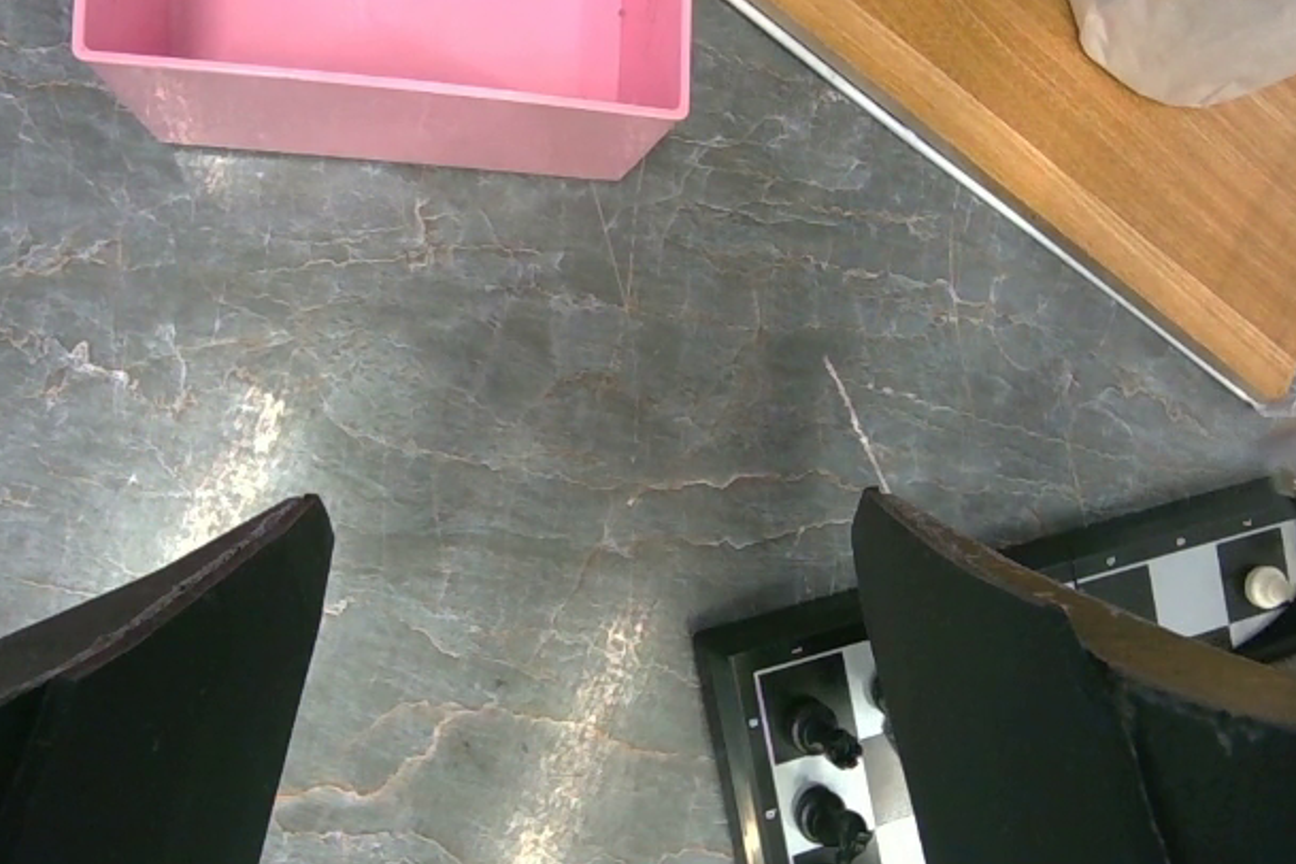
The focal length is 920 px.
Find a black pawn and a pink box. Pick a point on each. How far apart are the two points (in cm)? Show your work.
Black pawn: at (822, 741), depth ≈ 30.3 cm
Pink box: at (433, 28), depth ≈ 30.1 cm
Difference in the image plane ≈ 26.8 cm
Depth difference = 30.3 − 30.1 = 0.2 cm
Total distance = √(difference in the image plane² + depth difference²) = √(26.8² + 0.2²) = 26.8 cm
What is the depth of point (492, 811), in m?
0.30
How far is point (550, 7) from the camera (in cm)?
30.9
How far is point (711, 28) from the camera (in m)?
0.32
